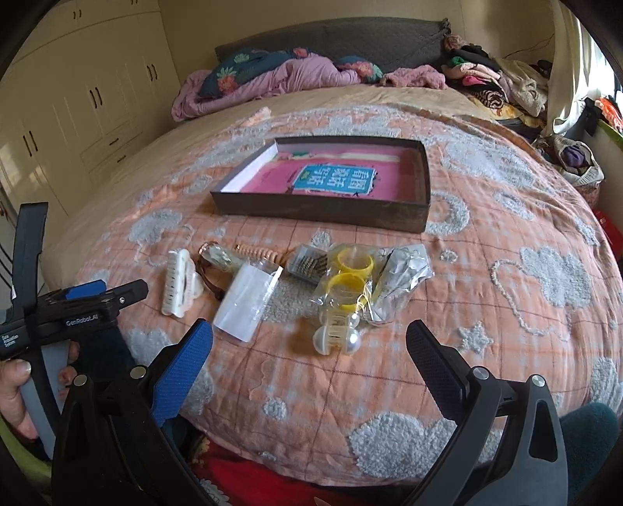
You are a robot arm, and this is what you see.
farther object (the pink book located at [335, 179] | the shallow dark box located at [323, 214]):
The pink book.
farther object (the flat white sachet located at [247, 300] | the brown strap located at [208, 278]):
The brown strap.
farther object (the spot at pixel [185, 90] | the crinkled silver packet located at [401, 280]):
The spot at pixel [185, 90].
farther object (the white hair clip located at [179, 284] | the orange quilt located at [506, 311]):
The white hair clip.
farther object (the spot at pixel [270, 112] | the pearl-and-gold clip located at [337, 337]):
The spot at pixel [270, 112].
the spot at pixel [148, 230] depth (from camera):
36.9 centimetres.
